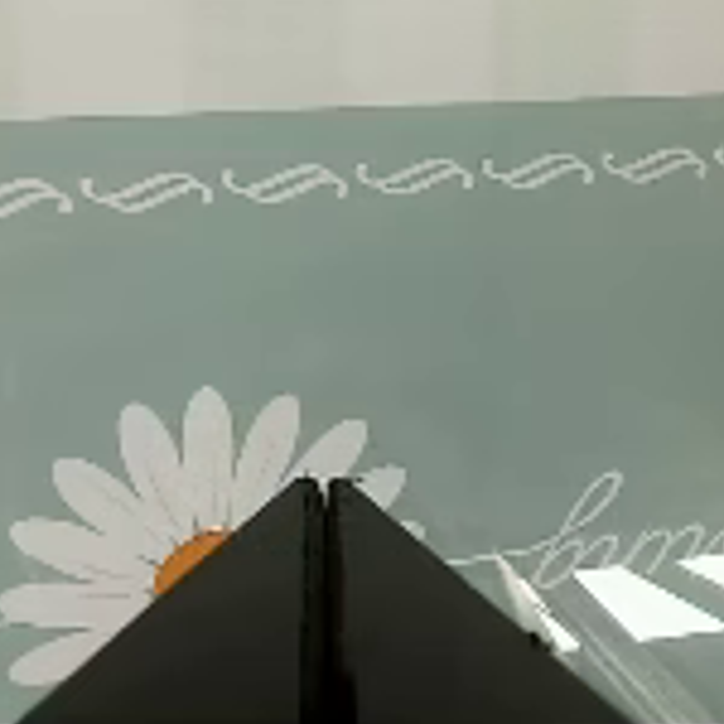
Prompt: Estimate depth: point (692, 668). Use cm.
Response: Close to 38.3 centimetres.

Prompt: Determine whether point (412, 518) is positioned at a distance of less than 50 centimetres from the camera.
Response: yes

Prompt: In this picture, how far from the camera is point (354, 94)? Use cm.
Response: About 29.4 centimetres from the camera.

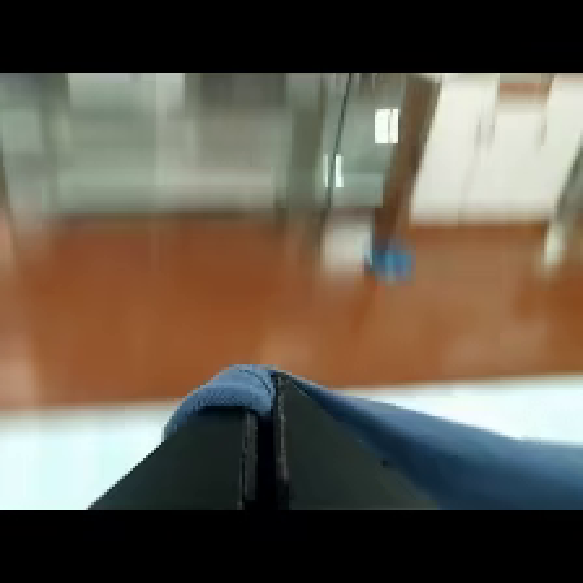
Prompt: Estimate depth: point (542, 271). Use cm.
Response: Close to 141.1 centimetres.

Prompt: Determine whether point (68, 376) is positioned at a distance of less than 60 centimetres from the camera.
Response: no

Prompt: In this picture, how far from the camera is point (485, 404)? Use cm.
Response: About 102.7 centimetres from the camera.

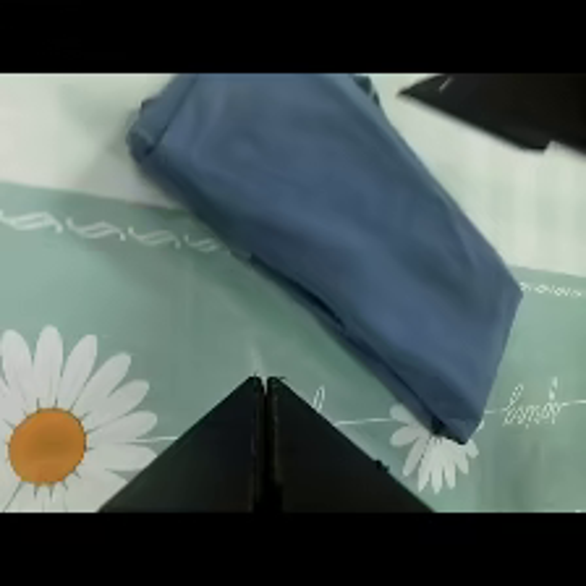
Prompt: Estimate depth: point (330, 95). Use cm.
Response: Close to 41.2 centimetres.

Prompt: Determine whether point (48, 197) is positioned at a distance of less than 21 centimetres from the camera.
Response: no

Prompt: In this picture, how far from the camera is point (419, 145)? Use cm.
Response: About 50.8 centimetres from the camera.

